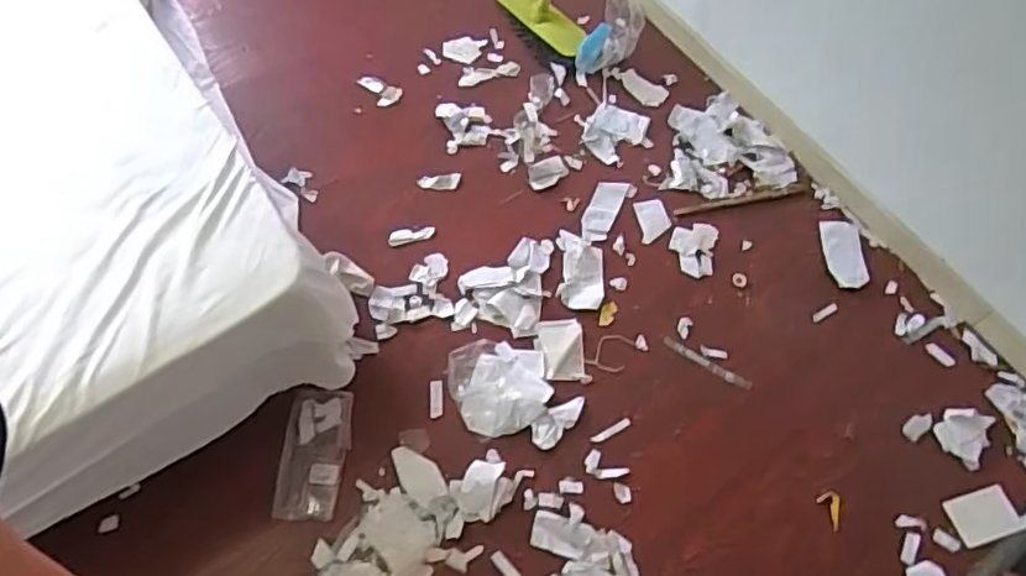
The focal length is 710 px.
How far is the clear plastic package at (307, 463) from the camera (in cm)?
152.3
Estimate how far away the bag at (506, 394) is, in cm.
162.3
